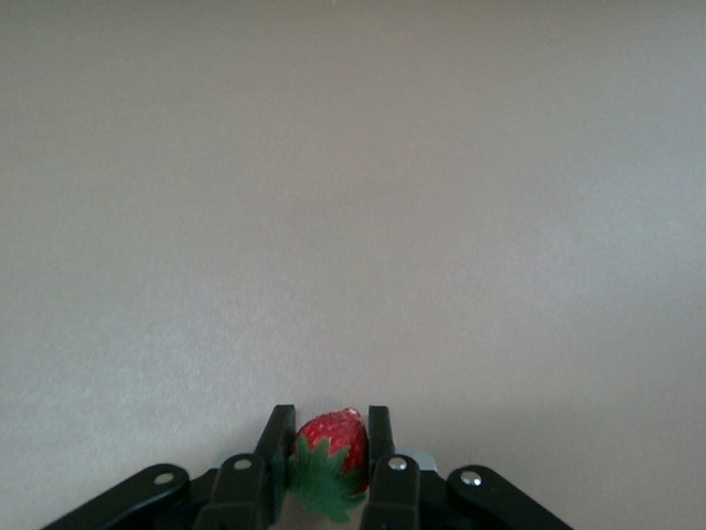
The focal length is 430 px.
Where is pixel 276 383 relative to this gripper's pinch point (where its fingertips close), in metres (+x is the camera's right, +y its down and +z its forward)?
(-0.021, -0.018, 0.000)

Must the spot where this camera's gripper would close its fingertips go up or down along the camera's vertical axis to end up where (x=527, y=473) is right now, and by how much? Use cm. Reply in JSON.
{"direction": "down", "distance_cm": 2.0}

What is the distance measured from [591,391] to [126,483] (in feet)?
0.601

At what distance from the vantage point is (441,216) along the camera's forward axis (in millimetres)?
207

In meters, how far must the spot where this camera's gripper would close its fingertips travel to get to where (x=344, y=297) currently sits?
0.054

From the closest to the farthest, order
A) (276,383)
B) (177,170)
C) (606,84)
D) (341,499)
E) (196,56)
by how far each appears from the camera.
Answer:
(341,499) < (276,383) < (177,170) < (196,56) < (606,84)

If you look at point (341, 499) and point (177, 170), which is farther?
point (177, 170)

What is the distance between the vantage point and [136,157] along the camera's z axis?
0.611ft

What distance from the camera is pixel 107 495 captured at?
102 mm

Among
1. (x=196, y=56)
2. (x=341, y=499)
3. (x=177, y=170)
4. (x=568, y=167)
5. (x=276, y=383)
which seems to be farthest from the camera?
(x=568, y=167)

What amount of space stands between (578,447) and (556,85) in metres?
0.204

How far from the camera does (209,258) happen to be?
176mm

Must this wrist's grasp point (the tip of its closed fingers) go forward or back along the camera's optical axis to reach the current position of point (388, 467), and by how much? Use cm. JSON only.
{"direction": "back", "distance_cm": 4.9}

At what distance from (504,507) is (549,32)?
0.288m

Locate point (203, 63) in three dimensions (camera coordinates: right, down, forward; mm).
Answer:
(-76, -102, 211)

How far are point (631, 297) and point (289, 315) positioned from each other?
0.556 ft

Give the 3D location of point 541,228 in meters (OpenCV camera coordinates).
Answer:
(0.094, -0.021, 0.216)

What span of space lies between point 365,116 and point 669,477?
0.215 m

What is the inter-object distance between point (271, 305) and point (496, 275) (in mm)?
105

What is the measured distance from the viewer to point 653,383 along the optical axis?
0.197 metres

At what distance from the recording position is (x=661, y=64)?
0.938ft

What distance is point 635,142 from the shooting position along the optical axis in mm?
253

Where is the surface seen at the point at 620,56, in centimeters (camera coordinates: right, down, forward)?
(17.4, -14.1, 28.0)

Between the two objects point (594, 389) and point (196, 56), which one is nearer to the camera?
point (594, 389)

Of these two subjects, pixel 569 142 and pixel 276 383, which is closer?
pixel 276 383

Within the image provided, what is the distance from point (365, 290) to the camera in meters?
0.185

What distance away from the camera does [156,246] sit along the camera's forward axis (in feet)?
0.571
